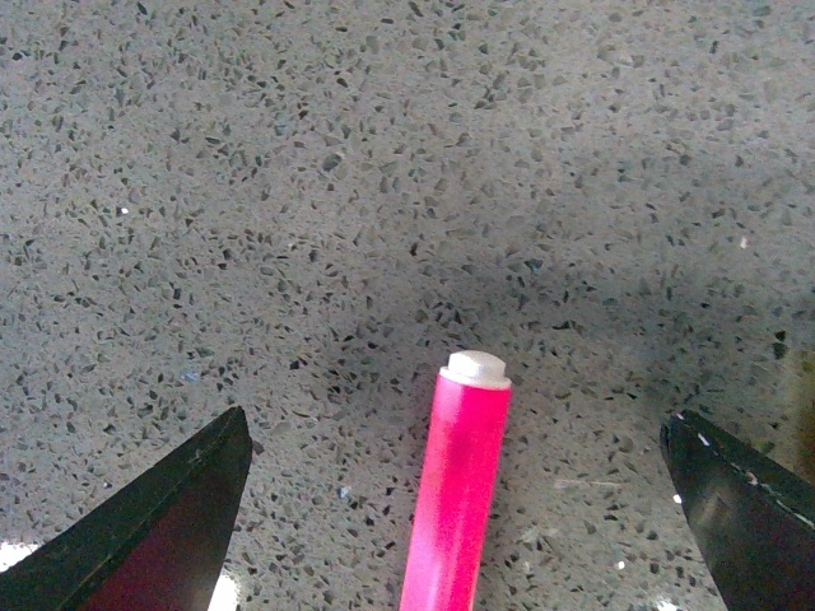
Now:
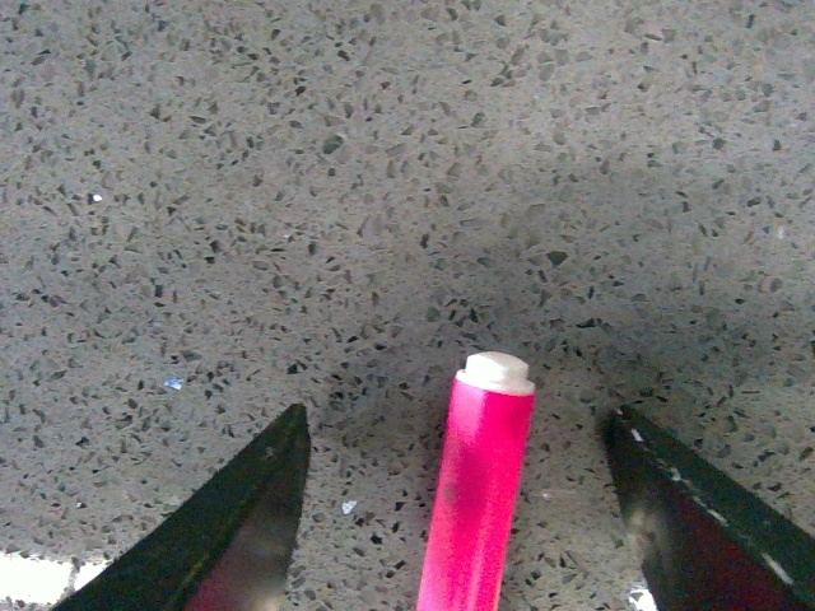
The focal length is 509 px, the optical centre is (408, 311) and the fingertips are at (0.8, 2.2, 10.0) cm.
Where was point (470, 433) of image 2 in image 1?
[450, 425]
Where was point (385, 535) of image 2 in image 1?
[376, 517]
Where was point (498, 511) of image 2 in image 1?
[475, 497]
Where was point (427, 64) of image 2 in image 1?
[417, 89]
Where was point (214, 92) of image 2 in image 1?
[227, 116]
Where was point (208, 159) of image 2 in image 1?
[221, 176]
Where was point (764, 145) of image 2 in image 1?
[728, 161]
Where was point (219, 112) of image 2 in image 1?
[231, 134]
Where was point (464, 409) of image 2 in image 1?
[445, 402]
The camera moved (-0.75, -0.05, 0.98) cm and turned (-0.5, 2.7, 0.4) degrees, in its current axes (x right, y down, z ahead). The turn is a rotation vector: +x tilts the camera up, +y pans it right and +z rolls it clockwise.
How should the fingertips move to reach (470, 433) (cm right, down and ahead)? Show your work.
Same point in image 1: (450, 425)
Lens distortion: small
Without the rotation = (450, 425) rotated by (0.5, -2.7, -0.4) degrees = (427, 420)
Shift in x = 427 - 470 = -43 px
Pixels from centre = 427 - 408 = 19 px
Depth = (focal length · move right - pixels from centre · move ahead) / shift = (509 · (-0.75) - 19 · 0.98) / (-43) = (-381.75 - 18.62) / (-43) = -400.37 / (-43) = 9.3 cm
Right of the camera = (x - centre x) · depth / focal length = (470 - 408) · 9.3 / 509 = 1.1 cm
Down from the camera = (y - centre y) · depth / focal length = (433 - 311) · 9.3 / 509 = 2.2 cm
From the fingertips = (right, down, depth) - fingertips = (1.1, 2.2, 9.3) - (0.8, 2.2, 10.0) = (0.3, 0.0, -0.7) cm
Between the fingers? yes
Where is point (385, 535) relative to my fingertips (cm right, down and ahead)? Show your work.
Same point in image 1: (376, 517)
Lens distortion: small
Without the rotation = (376, 517) rotated by (0.5, -2.7, -0.4) degrees = (353, 513)
Shift in x = 353 - 385 = -32 px
Pixels from centre = 353 - 408 = -55 px
Depth = (focal length · move right - pixels from centre · move ahead) / shift = (509 · (-0.75) - (-55) · 0.98) / (-32) = (-381.75 - (-53.9)) / (-32) = -327.85 / (-32) = 10.2 cm
Right of the camera = (x - centre x) · depth / focal length = (385 - 408) · 10.2 / 509 = -0.5 cm
Down from the camera = (y - centre y) · depth / focal length = (535 - 311) · 10.2 / 509 = 4.5 cm
From the fingertips = (right, down, depth) - fingertips = (-0.5, 4.5, 10.2) - (0.8, 2.2, 10.0) = (-1.3, 2.3, 0.2) cm
Between the fingers? no
